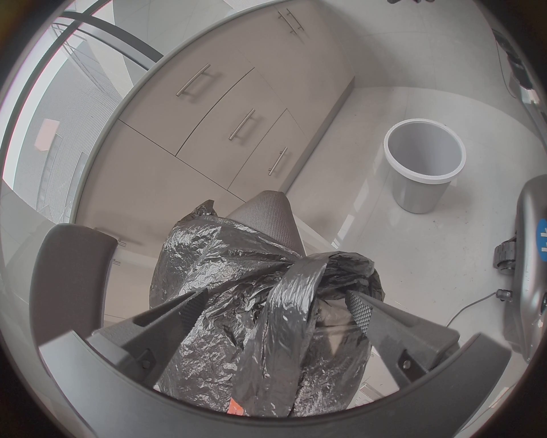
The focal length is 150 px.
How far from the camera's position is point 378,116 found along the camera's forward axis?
646 mm

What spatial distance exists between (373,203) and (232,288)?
60.9 cm

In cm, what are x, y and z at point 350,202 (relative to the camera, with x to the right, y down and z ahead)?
(33.1, -7.4, 58.5)

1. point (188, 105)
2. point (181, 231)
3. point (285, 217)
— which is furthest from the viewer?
point (188, 105)

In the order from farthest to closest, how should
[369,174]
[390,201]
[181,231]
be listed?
[369,174] → [390,201] → [181,231]

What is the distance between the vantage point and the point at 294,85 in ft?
1.733

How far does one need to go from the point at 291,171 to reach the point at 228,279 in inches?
27.00

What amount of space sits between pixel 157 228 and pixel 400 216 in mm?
864

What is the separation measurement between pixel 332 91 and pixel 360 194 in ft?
2.195

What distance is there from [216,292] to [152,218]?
17.98 inches

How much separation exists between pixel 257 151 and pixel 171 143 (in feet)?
1.064

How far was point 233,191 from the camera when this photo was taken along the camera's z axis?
1.874 feet

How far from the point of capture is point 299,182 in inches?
31.83

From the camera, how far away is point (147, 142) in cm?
31.8

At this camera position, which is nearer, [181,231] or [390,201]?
[181,231]

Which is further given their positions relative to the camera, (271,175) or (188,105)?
(271,175)

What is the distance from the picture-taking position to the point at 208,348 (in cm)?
9.9

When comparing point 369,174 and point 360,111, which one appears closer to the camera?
point 369,174

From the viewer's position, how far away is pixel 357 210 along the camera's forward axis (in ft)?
1.816

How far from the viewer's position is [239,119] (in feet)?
1.532

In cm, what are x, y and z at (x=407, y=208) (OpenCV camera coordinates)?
(46.9, -4.0, 40.2)

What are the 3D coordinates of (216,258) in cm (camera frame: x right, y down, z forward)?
(-5.6, 3.8, 13.6)

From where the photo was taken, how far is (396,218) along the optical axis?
443 mm
